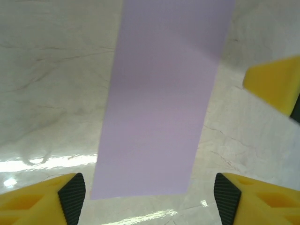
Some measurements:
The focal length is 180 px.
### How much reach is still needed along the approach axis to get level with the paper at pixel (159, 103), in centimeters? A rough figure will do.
8 centimeters

